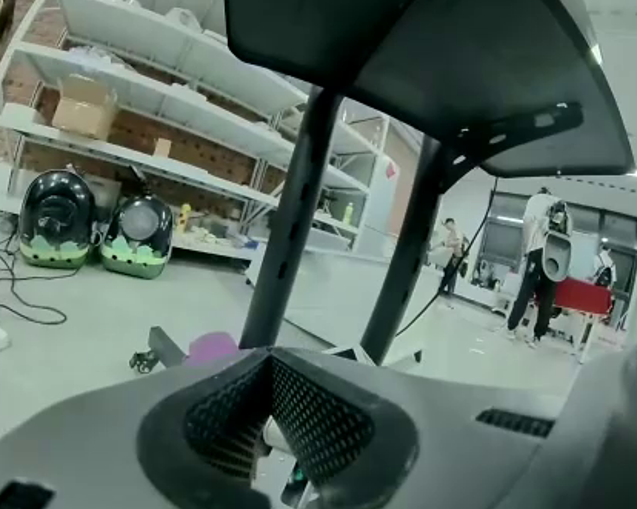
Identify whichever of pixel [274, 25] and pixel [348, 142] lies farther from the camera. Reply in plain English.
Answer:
Pixel [348, 142], I'd say.
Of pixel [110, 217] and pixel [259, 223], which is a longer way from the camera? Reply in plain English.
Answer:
Pixel [259, 223] is further.
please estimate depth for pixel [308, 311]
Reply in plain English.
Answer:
It's about 102.0 centimetres away.
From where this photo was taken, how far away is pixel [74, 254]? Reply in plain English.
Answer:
Somewhere near 61.3 centimetres.
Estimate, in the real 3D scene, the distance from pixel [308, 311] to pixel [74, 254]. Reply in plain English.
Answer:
~103.4 centimetres
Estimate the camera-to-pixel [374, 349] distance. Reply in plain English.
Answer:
About 38.0 centimetres from the camera.
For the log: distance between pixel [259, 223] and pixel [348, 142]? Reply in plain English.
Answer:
It's about 125.6 centimetres.
